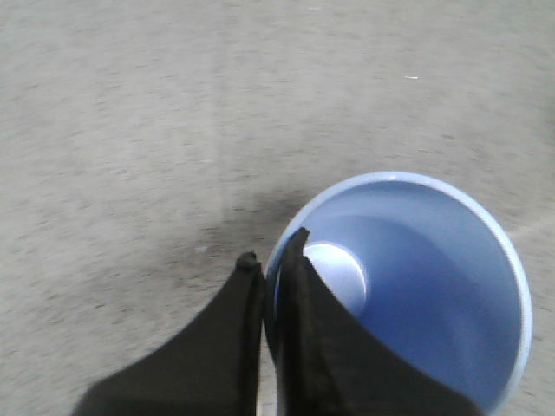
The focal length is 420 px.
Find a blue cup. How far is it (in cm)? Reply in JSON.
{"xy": [419, 262], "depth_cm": 16.8}
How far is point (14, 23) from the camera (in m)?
0.327
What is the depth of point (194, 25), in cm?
33.2
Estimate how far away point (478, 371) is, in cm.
13.7
